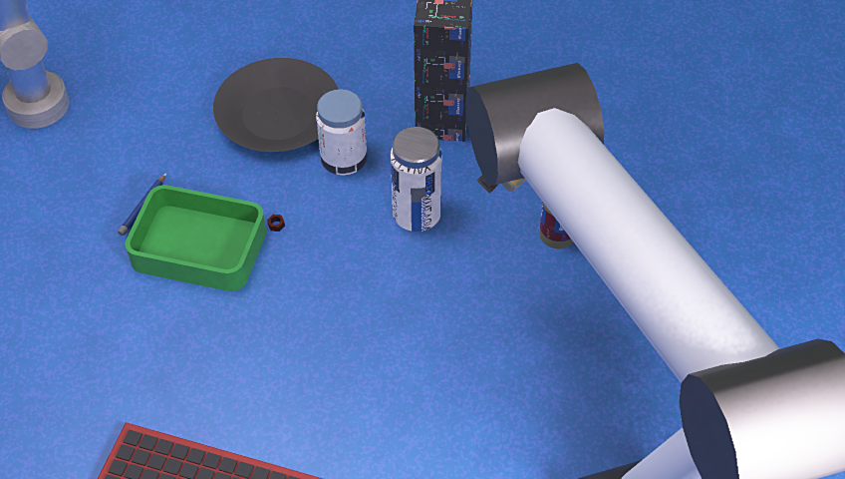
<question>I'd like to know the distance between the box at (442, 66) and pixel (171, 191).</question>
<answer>About 0.37 m.</answer>
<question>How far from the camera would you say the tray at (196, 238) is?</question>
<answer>About 1.61 m.</answer>
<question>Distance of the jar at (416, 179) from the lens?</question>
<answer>About 1.53 m.</answer>
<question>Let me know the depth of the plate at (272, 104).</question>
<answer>About 1.74 m.</answer>
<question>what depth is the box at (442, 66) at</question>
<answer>About 1.60 m.</answer>
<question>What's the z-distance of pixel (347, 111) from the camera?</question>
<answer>About 1.59 m.</answer>
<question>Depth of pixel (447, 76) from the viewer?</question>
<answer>About 1.61 m.</answer>
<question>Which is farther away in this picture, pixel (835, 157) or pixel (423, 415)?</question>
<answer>Pixel (835, 157).</answer>
